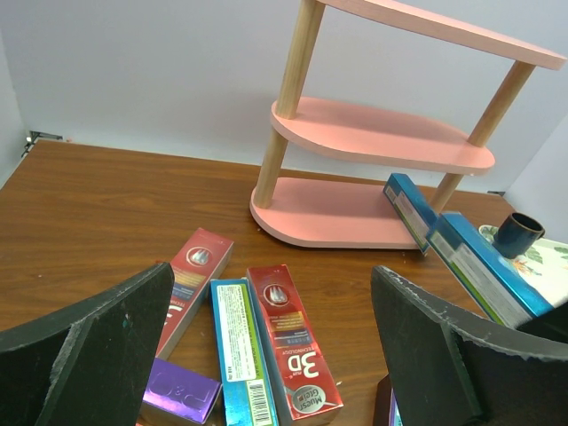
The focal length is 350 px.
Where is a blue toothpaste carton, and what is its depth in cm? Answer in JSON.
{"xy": [247, 394], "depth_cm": 33.6}
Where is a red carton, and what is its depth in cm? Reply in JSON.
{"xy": [306, 395], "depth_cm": 34.9}
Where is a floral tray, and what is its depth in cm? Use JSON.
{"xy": [543, 266], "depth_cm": 71.2}
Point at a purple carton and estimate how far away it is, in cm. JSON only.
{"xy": [180, 397], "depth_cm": 30.9}
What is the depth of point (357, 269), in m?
0.575
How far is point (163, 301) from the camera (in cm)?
13.7
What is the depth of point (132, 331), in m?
0.109
